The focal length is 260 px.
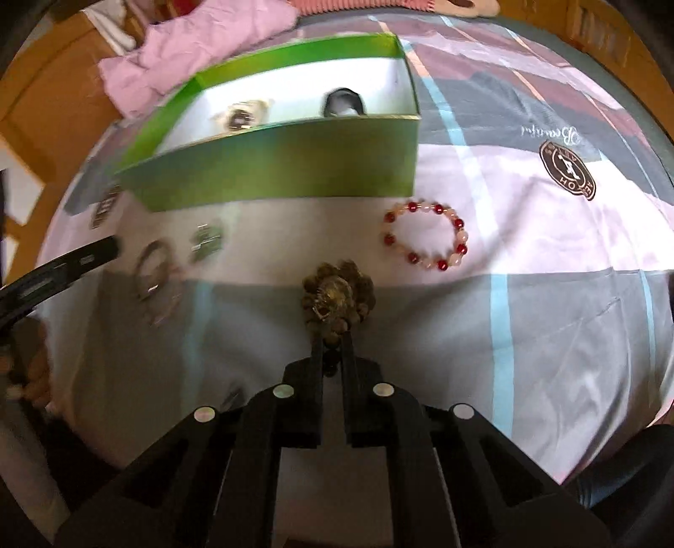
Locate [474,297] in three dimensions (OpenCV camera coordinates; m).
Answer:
(0.090, 0.015, 0.147)

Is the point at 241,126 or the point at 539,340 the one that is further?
the point at 241,126

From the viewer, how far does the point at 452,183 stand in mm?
184

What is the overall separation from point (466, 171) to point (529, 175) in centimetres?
7.0

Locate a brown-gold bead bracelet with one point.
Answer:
(337, 295)

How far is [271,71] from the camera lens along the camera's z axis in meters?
0.254

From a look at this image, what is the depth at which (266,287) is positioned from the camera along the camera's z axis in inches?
6.92

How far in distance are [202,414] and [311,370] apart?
0.044m

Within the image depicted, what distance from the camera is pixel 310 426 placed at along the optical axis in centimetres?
6.6

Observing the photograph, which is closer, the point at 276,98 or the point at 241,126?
the point at 241,126

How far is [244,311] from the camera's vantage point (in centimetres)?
17.1

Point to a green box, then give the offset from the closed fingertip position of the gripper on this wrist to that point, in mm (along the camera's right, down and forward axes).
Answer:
[269, 168], offset (-46, -112, 42)

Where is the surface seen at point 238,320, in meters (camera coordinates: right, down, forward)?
(-0.066, 0.032, 0.169)

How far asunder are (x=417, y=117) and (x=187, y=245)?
0.206 m

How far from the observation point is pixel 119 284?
0.207 metres

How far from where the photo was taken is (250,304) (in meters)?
0.172

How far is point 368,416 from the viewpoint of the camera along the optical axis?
0.070 m

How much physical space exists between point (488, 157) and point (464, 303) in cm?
14.5
